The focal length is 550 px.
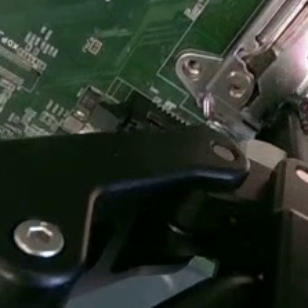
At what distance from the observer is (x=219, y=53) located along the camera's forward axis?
0.506 feet

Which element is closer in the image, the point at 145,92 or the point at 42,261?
the point at 42,261

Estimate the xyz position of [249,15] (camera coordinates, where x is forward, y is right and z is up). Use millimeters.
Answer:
(147, 26, 37)

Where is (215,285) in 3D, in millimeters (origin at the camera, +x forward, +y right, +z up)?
(88, 10, -21)

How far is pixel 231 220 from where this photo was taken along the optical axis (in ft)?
0.364

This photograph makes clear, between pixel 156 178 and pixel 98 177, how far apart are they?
12mm

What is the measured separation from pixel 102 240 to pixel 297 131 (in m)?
0.065

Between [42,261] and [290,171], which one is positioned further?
[290,171]

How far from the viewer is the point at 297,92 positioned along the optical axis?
0.487 ft

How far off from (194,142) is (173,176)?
0.048 feet

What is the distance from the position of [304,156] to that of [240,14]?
1.72 inches

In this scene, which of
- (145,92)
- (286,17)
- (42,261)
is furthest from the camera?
(145,92)

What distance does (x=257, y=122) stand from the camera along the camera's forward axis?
0.157 meters

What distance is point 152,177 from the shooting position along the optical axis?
10.1 centimetres

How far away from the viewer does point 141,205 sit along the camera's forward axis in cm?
10.2

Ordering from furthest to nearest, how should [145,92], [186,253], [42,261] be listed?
1. [145,92]
2. [186,253]
3. [42,261]

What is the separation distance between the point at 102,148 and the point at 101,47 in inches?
2.54

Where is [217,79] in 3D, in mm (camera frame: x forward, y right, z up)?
(154, 18, 21)

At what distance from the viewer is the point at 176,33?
154 millimetres

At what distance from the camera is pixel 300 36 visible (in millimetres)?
141

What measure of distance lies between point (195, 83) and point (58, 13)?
41mm

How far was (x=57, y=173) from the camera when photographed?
92mm

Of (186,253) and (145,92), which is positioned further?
(145,92)
